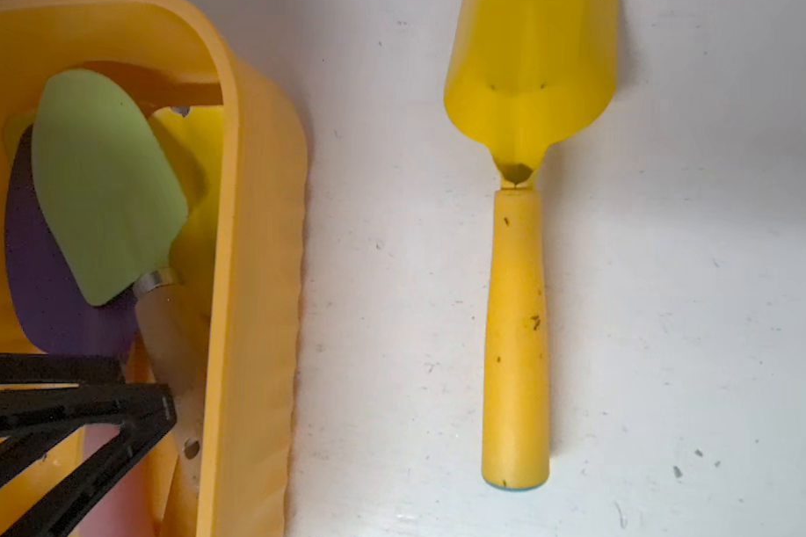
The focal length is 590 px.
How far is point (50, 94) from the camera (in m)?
0.249
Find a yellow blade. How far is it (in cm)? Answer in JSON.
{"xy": [529, 87], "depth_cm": 20.7}
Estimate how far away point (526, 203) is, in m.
0.208
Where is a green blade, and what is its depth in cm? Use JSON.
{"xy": [113, 200], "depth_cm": 24.7}
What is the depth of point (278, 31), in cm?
26.9
